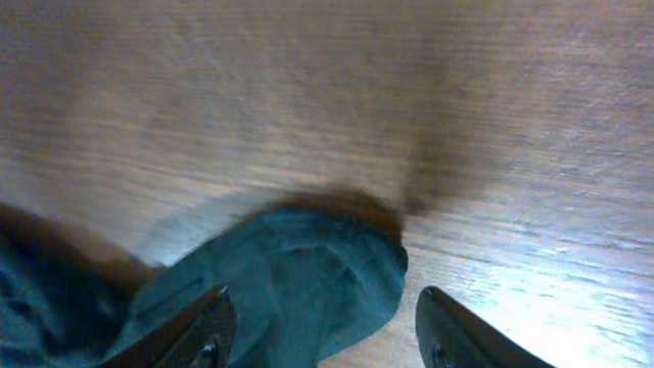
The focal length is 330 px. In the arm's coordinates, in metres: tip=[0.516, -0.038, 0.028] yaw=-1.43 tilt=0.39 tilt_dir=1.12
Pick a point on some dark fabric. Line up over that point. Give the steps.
Dark fabric: pixel (310, 267)
Spot straight below the gripper: (349, 262)
Error right in the image ≈ -0.017 m
Error up in the image ≈ -0.007 m
Image right, in the arm's axes = (cos(yaw), sin(yaw)) = (cos(-1.43), sin(-1.43)) = (0.140, -0.990)
Image up, in the arm's axes = (-sin(yaw), cos(yaw)) = (0.990, 0.140)
Move = error right × image right + error up × image up = -0.017 × (0.140, -0.990) + (-0.007) × (0.990, 0.140) = (-0.009, 0.016) m
New position = tip + move = (0.516, -0.038) + (-0.009, 0.016) = (0.507, -0.022) m
Distance to move = √((-0.009)² + 0.016²) = 0.018 m
Already lined up (within 0.02 m)? 0.018 < 0.02, so yes
